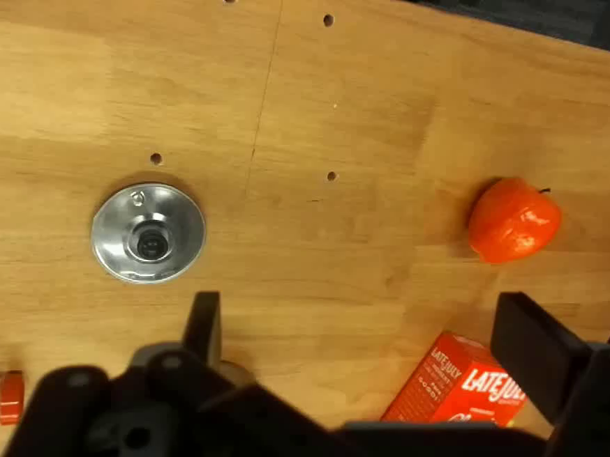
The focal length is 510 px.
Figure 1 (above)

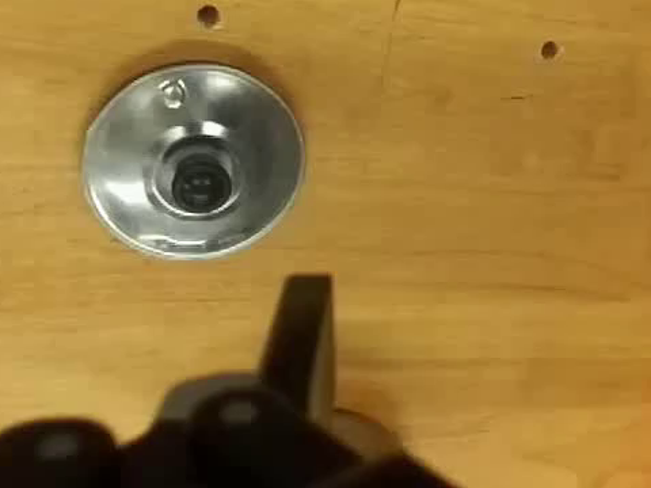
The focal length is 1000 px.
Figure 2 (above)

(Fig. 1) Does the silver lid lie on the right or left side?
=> left
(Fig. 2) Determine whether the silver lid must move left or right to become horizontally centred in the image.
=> right
